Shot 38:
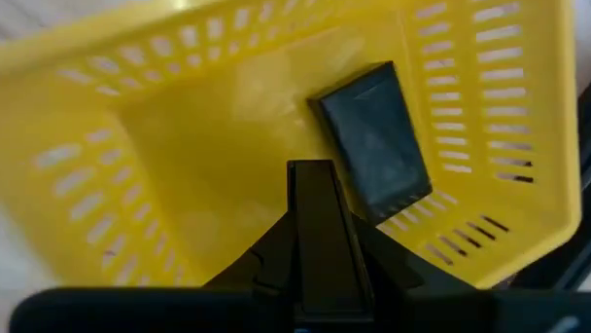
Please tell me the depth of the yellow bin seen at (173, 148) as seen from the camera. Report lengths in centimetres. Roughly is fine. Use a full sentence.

The estimated depth of the yellow bin seen at (173, 148) from the camera is 12 centimetres.

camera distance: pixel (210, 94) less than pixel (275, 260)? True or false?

false

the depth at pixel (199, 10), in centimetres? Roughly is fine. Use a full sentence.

Along the camera's viewing axis, pixel (199, 10) is 7 centimetres out.

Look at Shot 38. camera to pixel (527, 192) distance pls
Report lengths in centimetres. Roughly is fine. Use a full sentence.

From where the picture was taken, pixel (527, 192) is about 13 centimetres away.

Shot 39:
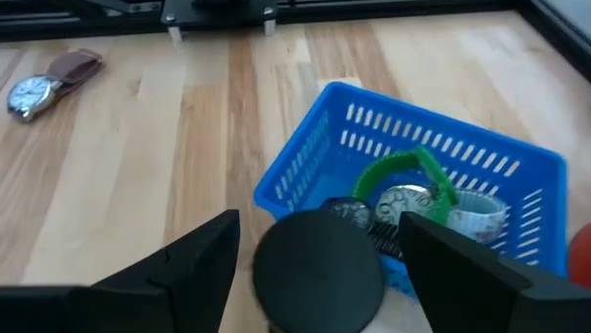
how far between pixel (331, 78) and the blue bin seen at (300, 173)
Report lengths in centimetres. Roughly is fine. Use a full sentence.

The direct distance between pixel (331, 78) and the blue bin seen at (300, 173) works out to 14 centimetres.

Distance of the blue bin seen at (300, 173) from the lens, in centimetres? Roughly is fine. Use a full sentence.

The z-distance from the camera to the blue bin seen at (300, 173) is 21 centimetres.

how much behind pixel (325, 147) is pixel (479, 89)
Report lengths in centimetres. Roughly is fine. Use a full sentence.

Relative to the camera, pixel (479, 89) is deeper than pixel (325, 147) by 7 centimetres.

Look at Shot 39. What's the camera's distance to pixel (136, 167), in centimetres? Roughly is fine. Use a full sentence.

Pixel (136, 167) lies at roughly 25 centimetres from the camera.

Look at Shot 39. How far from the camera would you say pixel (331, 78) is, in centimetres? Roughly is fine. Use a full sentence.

Pixel (331, 78) has a depth from the camera of 32 centimetres.

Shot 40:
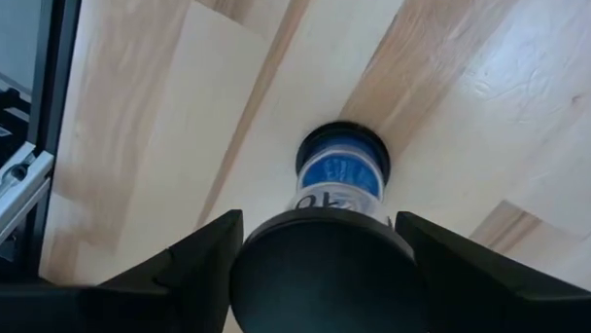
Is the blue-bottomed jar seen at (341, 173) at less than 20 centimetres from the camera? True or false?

true

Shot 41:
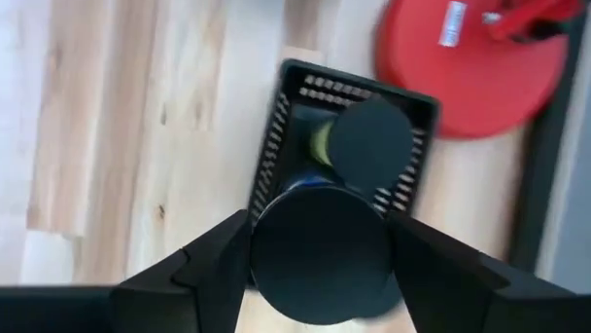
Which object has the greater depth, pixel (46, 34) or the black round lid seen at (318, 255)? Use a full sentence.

Of pixel (46, 34) and the black round lid seen at (318, 255), the one sitting further away is pixel (46, 34).

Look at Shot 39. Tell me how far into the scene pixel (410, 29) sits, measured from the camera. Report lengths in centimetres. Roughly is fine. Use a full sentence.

From where the picture was taken, pixel (410, 29) is about 37 centimetres away.

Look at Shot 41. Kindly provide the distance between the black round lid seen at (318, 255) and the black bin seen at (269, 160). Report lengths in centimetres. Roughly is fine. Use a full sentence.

The segment joining the black round lid seen at (318, 255) and the black bin seen at (269, 160) has a length of 14 centimetres.

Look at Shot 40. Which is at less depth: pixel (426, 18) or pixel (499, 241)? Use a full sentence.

Between pixel (426, 18) and pixel (499, 241), the one that comes first in depth is pixel (426, 18).

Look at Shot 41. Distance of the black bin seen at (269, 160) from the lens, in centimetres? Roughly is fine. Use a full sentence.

The distance from the camera to the black bin seen at (269, 160) is 23 centimetres.

